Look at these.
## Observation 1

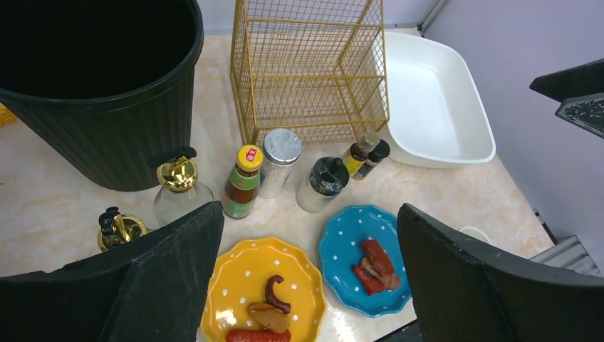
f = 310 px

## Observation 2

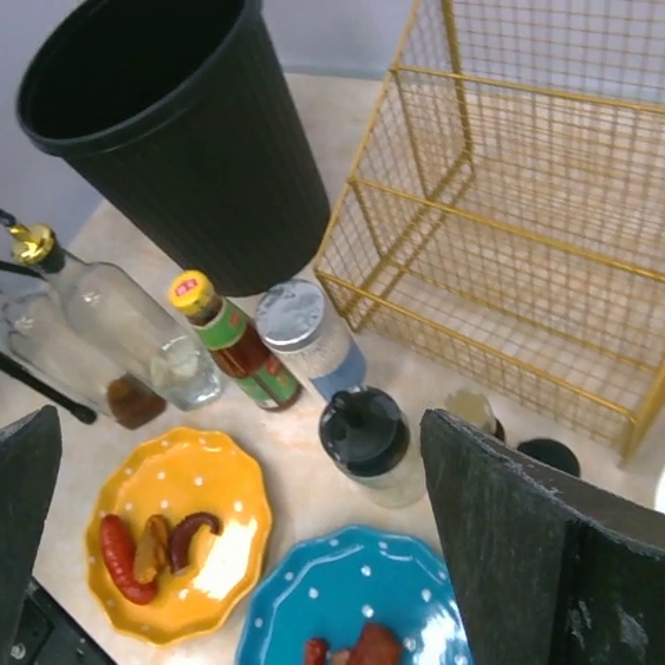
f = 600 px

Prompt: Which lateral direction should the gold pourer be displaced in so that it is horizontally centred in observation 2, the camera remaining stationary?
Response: right

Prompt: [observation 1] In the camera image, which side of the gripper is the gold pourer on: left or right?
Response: left

